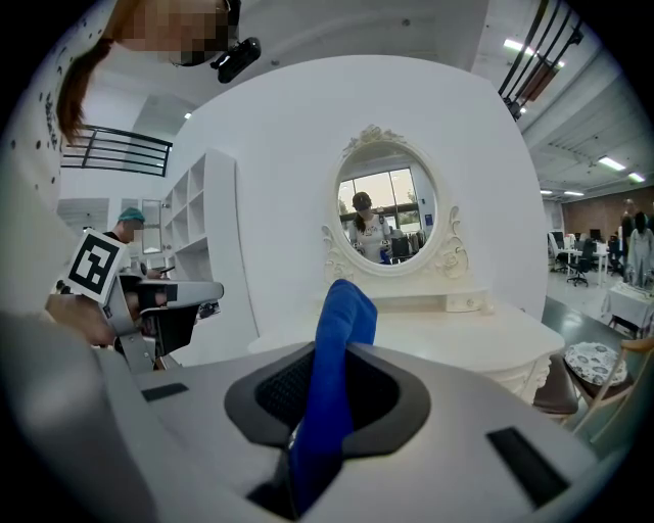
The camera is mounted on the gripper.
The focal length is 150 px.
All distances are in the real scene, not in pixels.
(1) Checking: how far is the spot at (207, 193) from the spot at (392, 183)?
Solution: 1104 millimeters
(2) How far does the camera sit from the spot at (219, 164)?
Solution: 859 millimeters
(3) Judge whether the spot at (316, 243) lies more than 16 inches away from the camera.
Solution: yes
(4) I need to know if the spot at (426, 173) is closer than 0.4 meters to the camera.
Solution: no
